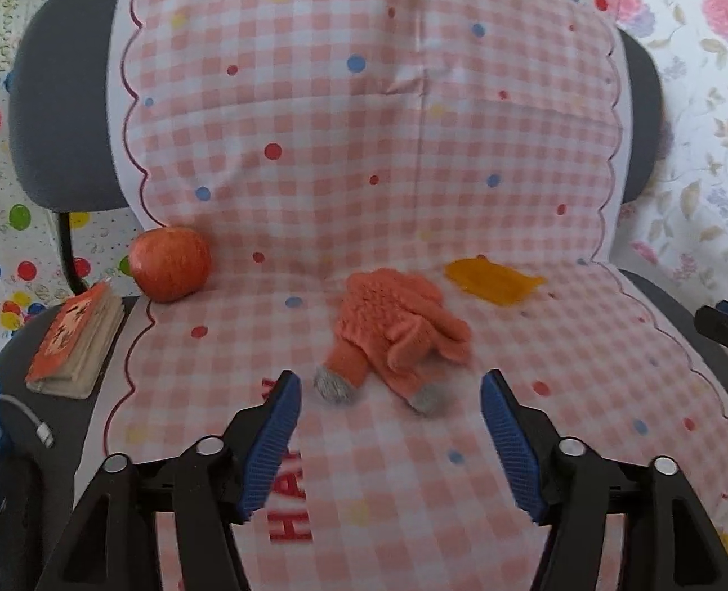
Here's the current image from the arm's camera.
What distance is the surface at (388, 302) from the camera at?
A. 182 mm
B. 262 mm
B.
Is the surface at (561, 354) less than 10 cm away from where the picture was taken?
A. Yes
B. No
B.
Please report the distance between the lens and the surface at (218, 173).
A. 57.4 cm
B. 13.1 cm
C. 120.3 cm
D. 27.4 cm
D.
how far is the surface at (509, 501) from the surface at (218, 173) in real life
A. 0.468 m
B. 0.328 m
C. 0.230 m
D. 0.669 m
B.
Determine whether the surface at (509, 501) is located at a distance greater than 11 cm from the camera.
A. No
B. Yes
B.
